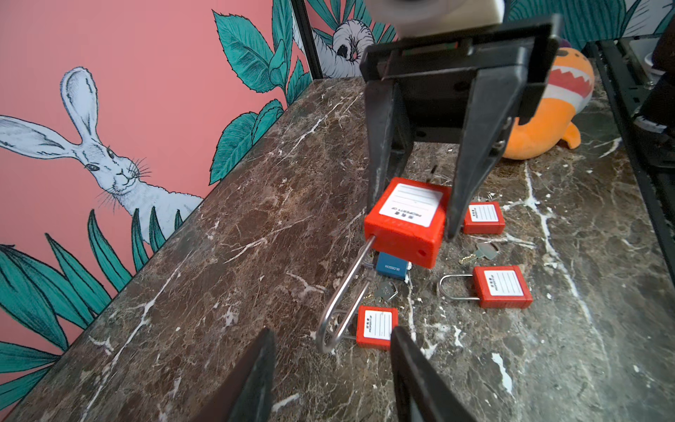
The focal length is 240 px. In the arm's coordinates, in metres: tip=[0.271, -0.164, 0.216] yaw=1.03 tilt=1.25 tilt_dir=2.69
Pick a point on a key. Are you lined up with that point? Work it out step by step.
Key: pixel (488, 249)
Where the gripper would land if lowered vertically: (386, 405)
Offset right in the image: about 0.157 m
Offset up in the image: about 0.141 m
Image right, in the arm's axes = (cos(yaw), sin(yaw)) = (cos(1.03), sin(1.03)) = (0.515, 0.857)
Image up, in the arm's axes = (-sin(yaw), cos(yaw)) = (-0.857, 0.515)
Move = offset right * image right + offset up * image up = 0.157 * (0.515, 0.857) + 0.141 * (-0.857, 0.515) = (-0.040, 0.207) m
Goal = tip + move = (0.271, -0.164) + (-0.040, 0.207) = (0.231, 0.043) m
Length of the move = sqrt((-0.040)^2 + 0.207^2) = 0.211 m
Lined up (within 0.02 m)? 0.211 >= 0.02, so no
